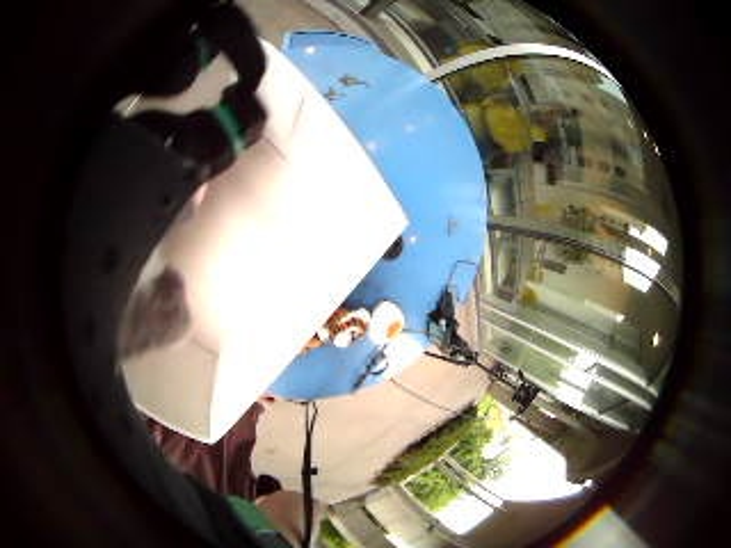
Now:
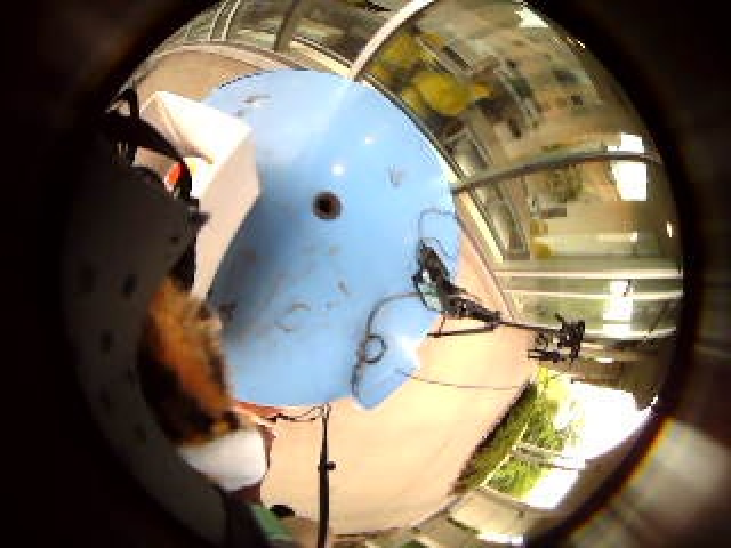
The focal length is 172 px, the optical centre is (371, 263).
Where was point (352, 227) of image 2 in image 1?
[404, 265]
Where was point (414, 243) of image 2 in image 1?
[440, 286]
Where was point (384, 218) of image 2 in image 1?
[429, 262]
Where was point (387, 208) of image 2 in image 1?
[433, 254]
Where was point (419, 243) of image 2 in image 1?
[444, 287]
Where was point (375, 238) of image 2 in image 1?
[416, 279]
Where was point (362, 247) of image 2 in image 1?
[404, 285]
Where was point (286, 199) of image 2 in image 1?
hidden
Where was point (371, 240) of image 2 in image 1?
[412, 280]
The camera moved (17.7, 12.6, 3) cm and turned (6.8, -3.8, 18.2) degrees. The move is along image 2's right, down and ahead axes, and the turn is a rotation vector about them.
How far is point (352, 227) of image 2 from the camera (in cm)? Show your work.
Match in image 1: (404, 265)
Lens distortion: small
With the camera's turn undone = (404, 265) rotated by (-6.8, 3.8, -18.2) degrees = (418, 273)
Disparity in x = 418 − 352 = 66 px
Pixels from centre = 418 − 371 = 47 px
Depth = (focal length × move right − pixels from centre × move ahead) ÷ disparity = (172 × 17.7 − 47 × 3) ÷ 66 = (3044.4 − 141) ÷ 66 = 2903.4 ÷ 66 = 44.0 cm
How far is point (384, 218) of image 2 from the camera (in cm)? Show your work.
Match in image 1: (429, 262)
Lens distortion: small
With the camera's turn undone = (429, 262) rotated by (-6.8, 3.8, -18.2) degrees = (442, 262)
Disparity in x = 442 − 384 = 58 px
Pixels from centre = 442 − 371 = 71 px
Depth = (focal length × move right − pixels from centre × move ahead) ÷ disparity = (172 × 17.7 − 71 × 3) ÷ 58 = (3044.4 − 213) ÷ 58 = 2831.4 ÷ 58 = 48.8 cm
